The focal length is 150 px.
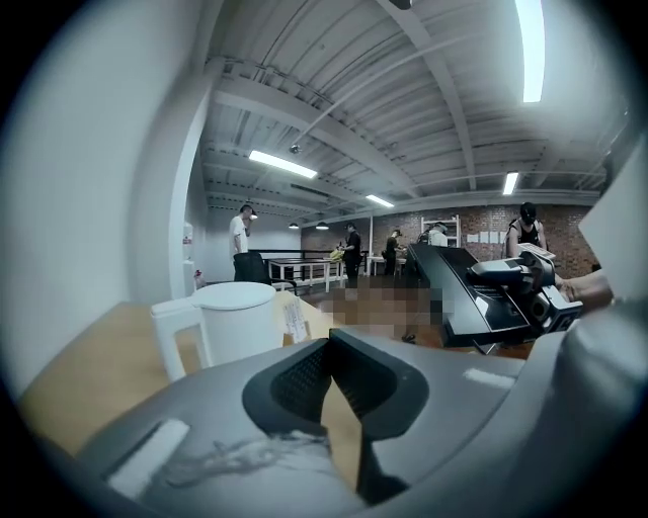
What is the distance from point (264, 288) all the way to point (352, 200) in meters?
4.872

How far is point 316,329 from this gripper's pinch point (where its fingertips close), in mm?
464

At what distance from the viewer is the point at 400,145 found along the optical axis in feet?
7.491

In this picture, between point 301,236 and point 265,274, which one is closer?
point 265,274

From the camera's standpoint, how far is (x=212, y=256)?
4.600 m

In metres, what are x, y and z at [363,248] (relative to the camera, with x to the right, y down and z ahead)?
(1.477, -0.199, 5.891)

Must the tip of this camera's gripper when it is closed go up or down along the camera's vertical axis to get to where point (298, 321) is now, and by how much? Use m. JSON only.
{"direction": "down", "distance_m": 0.152}

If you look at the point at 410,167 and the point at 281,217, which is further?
the point at 281,217

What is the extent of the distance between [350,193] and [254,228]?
11.463 ft

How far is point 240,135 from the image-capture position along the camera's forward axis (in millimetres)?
2016

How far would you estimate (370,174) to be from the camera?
357.6cm

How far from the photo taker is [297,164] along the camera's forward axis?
7.313ft

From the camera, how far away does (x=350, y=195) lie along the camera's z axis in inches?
190.41

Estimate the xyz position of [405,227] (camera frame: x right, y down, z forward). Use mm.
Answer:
(2680, -893, 4798)

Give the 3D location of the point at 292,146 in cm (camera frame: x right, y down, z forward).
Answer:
(-49.1, -153.5, 188.8)

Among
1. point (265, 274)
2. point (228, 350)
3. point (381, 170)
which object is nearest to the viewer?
point (228, 350)

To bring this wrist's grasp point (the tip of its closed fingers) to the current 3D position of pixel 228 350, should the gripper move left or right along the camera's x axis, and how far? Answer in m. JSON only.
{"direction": "left", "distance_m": 0.136}

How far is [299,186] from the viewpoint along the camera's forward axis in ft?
13.325

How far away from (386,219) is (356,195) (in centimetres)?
139.3

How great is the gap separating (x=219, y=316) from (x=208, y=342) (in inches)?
1.80

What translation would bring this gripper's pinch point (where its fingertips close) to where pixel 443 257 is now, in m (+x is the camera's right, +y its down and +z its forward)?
(0.183, -0.047, 0.102)

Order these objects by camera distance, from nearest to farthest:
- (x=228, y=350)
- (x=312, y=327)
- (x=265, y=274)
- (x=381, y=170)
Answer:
(x=228, y=350), (x=312, y=327), (x=265, y=274), (x=381, y=170)

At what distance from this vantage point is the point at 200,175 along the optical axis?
2513 millimetres

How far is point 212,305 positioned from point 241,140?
3.224 meters

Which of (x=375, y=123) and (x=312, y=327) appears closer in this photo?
(x=312, y=327)

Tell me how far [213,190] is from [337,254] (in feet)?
13.552

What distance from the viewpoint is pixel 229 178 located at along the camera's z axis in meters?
3.619
